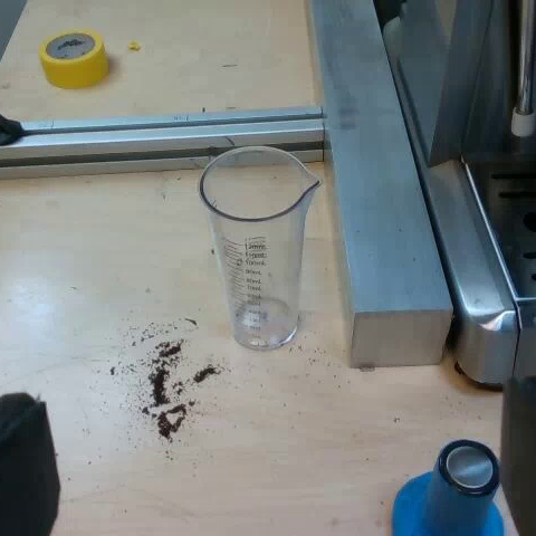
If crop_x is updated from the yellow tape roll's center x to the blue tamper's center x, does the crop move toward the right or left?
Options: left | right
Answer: right
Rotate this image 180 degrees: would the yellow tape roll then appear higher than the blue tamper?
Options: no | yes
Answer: no
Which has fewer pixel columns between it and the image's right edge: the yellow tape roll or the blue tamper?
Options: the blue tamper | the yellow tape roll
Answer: the blue tamper
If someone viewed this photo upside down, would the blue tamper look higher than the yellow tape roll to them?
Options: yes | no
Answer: yes
